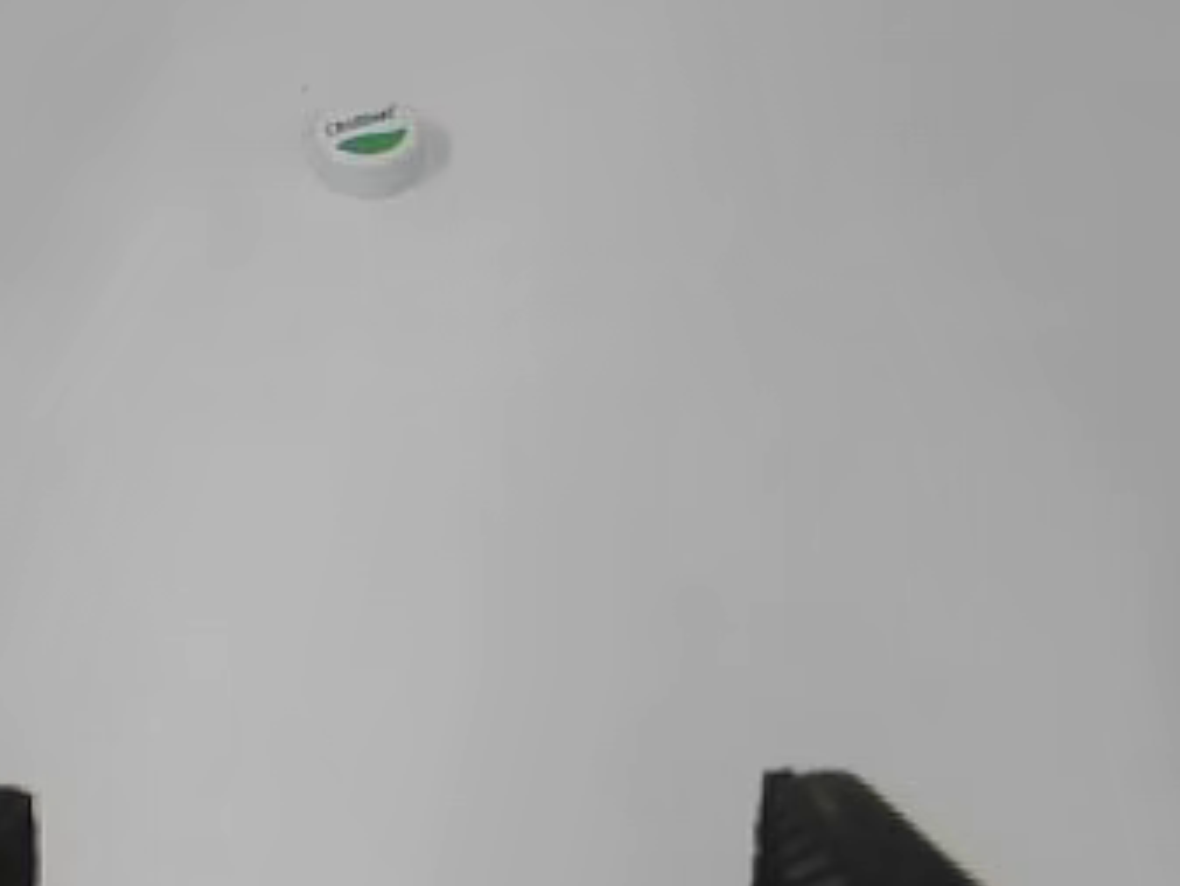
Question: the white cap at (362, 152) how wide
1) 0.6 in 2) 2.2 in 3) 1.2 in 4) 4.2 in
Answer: 3

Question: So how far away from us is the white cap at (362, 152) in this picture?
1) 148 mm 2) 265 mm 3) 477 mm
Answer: 3

